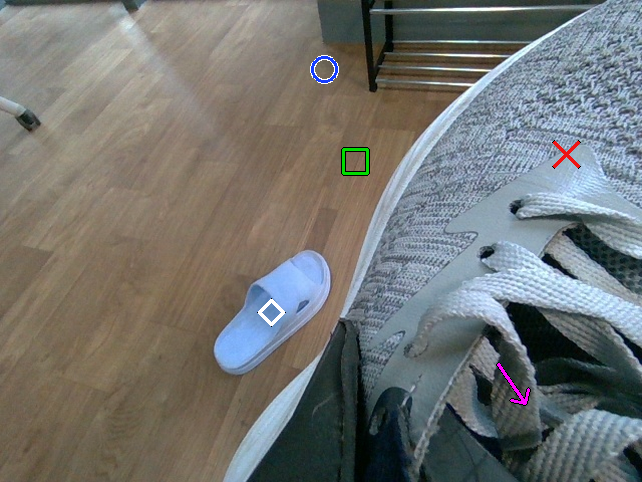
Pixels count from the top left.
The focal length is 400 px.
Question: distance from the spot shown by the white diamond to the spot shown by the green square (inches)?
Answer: 14.1 inches

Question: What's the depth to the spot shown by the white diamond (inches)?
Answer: 24.5 inches

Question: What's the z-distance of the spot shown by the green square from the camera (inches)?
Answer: 31.7 inches

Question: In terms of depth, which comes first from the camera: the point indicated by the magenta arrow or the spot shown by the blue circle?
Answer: The point indicated by the magenta arrow

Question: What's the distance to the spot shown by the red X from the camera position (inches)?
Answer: 3.8 inches

